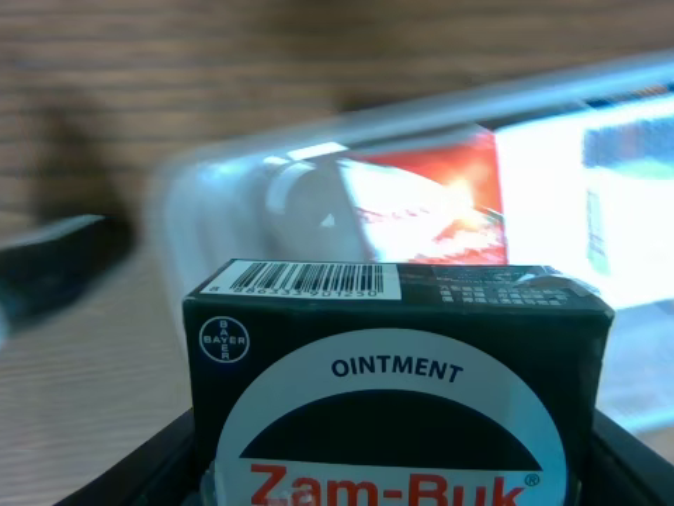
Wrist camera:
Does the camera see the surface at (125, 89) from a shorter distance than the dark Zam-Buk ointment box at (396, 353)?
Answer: No
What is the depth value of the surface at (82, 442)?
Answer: Around 28.2 cm
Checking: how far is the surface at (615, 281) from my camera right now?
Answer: Around 21.5 cm
